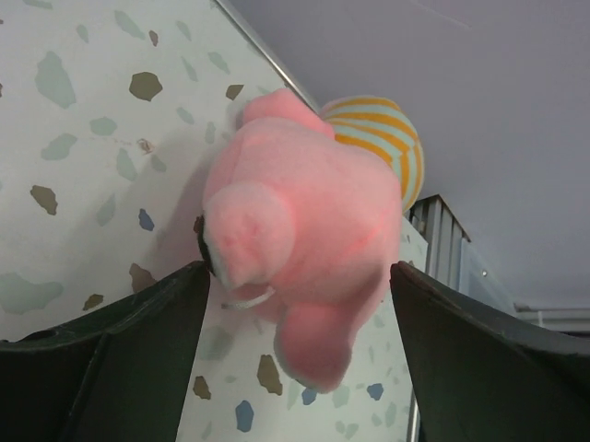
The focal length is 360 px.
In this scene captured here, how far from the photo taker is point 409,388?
31.3 cm

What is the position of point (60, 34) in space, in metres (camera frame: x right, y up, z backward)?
(-0.109, 0.086, -0.161)

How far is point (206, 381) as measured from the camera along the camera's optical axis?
0.592 feet

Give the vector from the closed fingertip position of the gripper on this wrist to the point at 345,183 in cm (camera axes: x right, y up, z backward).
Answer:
(2.0, 3.6, -0.5)

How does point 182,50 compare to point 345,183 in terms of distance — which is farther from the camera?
point 182,50

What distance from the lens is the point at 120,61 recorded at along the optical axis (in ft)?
0.588

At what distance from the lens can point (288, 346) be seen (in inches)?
5.91

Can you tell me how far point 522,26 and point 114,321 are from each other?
0.295 m

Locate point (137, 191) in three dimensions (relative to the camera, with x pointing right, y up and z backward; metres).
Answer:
(-0.079, 0.017, -0.173)

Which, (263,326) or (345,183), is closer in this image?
(345,183)

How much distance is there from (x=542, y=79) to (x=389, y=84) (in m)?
0.112

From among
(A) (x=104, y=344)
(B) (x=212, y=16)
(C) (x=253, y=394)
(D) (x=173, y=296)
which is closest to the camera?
(A) (x=104, y=344)

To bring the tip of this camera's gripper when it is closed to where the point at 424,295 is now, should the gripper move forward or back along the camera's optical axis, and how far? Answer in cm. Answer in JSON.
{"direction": "back", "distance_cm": 3.7}

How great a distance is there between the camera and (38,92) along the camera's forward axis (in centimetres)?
15.1

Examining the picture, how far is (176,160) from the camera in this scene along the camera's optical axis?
0.192 metres

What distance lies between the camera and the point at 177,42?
0.677 feet

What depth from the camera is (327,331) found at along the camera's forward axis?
0.151 meters

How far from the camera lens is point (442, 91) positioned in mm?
297

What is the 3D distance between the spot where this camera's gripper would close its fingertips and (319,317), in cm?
2.1

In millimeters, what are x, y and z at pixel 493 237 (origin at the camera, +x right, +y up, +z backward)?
(231, -13, -435)

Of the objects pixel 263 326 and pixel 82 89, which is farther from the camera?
pixel 263 326

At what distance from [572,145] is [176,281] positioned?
0.342 m

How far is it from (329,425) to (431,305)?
0.169m

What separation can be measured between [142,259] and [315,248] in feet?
0.280

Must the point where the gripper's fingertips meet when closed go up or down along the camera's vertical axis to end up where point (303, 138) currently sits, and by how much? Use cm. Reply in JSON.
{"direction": "up", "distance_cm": 5.7}

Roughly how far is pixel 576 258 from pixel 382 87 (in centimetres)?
32.3

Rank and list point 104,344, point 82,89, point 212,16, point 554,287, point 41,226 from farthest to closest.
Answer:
1. point 554,287
2. point 212,16
3. point 82,89
4. point 41,226
5. point 104,344
